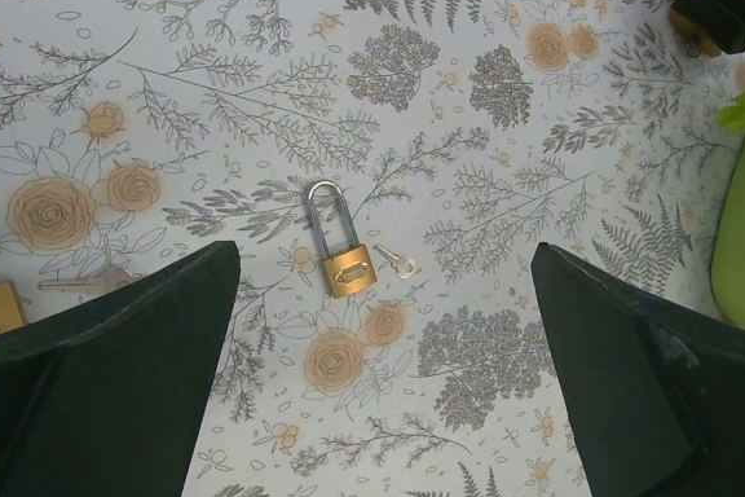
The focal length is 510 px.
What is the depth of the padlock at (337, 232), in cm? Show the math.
Physical size ≈ 7.3 cm
Edges: (322, 182), (356, 291)
Size in the image = √((356 − 322)² + (291 − 182)²) = 114 px
Distance from the camera = focal length × physical size ÷ size in the image = 510 × 7.3 ÷ 114 = 32.7 cm
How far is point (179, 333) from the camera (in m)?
0.110
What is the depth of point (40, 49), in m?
0.263
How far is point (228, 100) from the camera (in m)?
0.302
